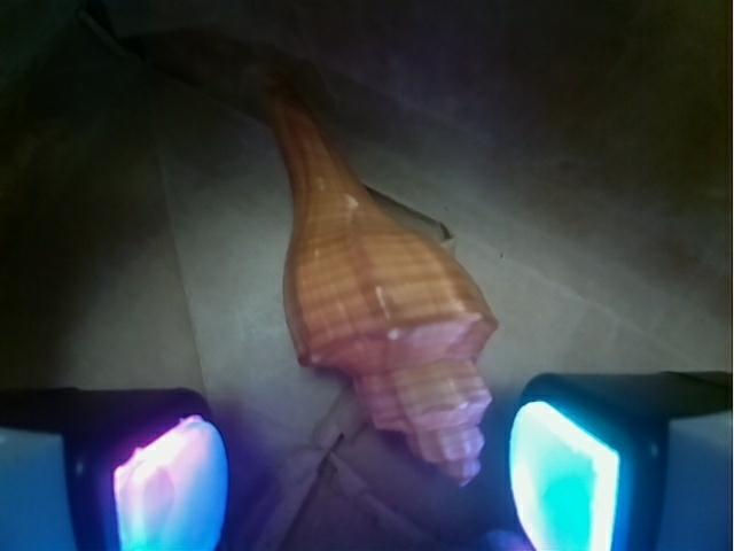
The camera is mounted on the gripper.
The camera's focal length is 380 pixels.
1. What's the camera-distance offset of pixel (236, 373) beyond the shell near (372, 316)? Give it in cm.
2.6
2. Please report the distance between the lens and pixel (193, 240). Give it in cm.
8.5
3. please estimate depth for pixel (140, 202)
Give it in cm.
8.6
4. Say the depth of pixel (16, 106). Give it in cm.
7.3
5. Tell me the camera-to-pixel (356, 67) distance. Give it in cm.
8.0
